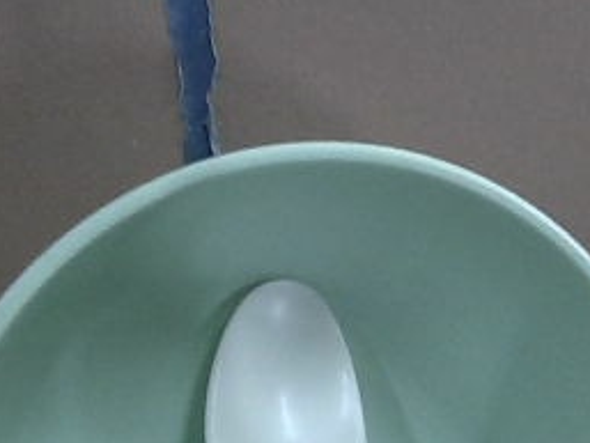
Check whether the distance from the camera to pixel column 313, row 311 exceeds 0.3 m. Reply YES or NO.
NO
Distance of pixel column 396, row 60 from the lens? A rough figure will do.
Its depth is about 0.25 m.
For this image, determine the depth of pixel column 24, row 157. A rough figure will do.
Roughly 0.23 m.
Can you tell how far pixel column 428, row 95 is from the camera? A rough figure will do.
Approximately 0.25 m.
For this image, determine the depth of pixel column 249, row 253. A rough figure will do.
Looks like 0.22 m.
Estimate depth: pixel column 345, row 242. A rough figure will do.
Somewhere near 0.22 m.
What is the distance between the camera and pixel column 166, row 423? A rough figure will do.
Close to 0.23 m.
